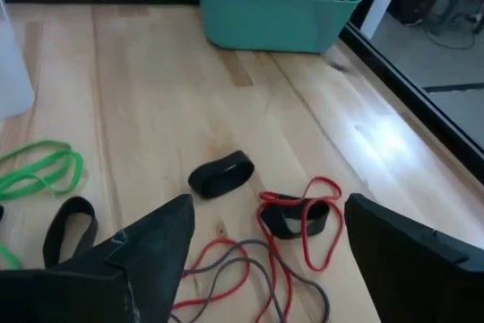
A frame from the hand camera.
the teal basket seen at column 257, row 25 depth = 348 mm
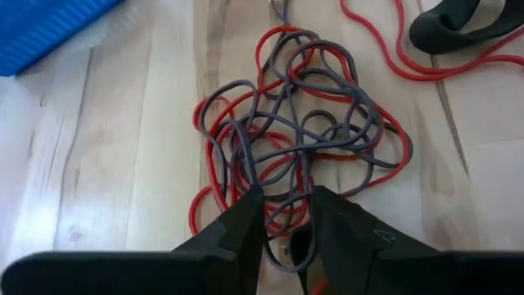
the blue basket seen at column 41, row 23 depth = 195 mm
